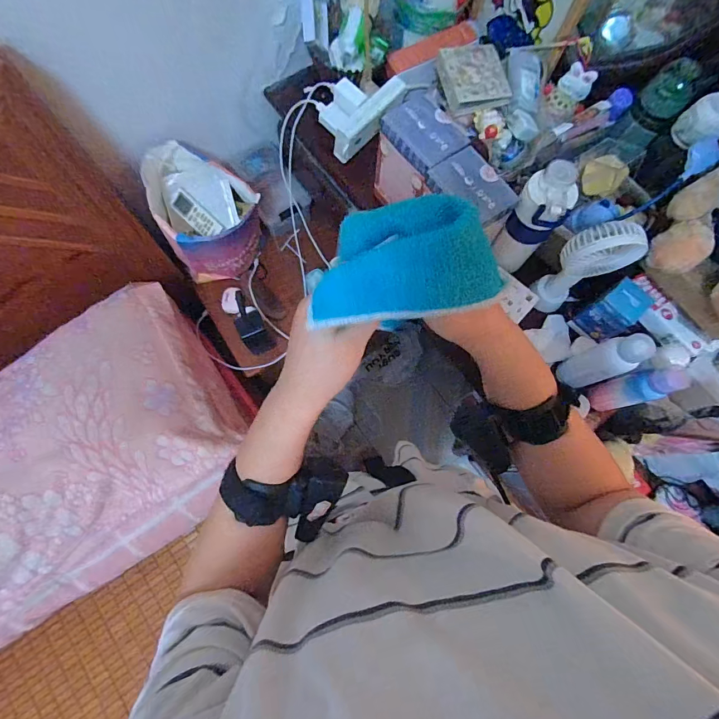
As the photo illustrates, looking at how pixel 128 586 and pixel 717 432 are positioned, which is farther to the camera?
pixel 128 586

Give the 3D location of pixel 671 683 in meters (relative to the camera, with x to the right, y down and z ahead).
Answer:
(0.118, 0.122, 0.147)

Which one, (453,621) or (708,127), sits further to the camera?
(708,127)

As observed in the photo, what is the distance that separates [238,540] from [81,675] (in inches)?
29.55

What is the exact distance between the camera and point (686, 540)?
0.826 feet

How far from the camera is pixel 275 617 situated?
0.241 m

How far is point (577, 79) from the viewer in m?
0.674

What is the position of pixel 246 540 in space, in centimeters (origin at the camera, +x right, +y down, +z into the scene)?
(-9.2, 14.7, 31.6)

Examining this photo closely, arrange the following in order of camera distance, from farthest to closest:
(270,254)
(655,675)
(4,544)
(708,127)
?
(270,254) → (4,544) → (708,127) → (655,675)

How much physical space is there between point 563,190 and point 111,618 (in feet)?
3.524

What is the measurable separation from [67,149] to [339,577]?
28.42 inches

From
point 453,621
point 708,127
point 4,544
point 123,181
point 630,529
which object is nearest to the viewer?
point 453,621

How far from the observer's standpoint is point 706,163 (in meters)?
0.505

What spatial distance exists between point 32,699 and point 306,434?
90.5 cm

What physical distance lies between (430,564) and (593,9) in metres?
0.888

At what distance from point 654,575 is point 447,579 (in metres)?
0.107

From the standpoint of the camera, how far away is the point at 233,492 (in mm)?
312

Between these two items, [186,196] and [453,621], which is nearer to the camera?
[453,621]

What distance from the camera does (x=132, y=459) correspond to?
24.28 inches

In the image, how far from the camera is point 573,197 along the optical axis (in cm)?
51.4

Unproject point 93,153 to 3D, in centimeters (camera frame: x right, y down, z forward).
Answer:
(-45.2, -35.0, 66.1)

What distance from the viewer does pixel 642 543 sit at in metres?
0.260

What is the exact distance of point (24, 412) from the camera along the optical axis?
2.020ft
